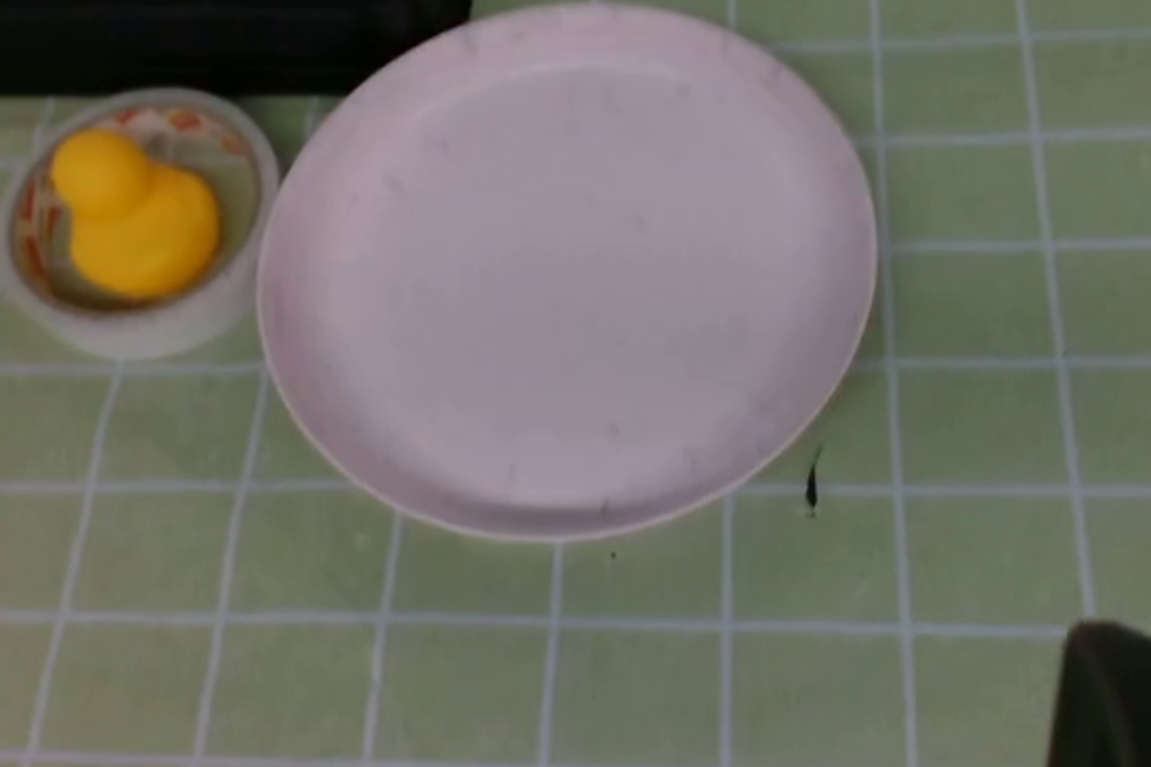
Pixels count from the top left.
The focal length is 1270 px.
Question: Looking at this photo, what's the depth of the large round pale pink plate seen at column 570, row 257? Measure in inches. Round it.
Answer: about 16 in

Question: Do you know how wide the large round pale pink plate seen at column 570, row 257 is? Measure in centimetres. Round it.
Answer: about 19 cm

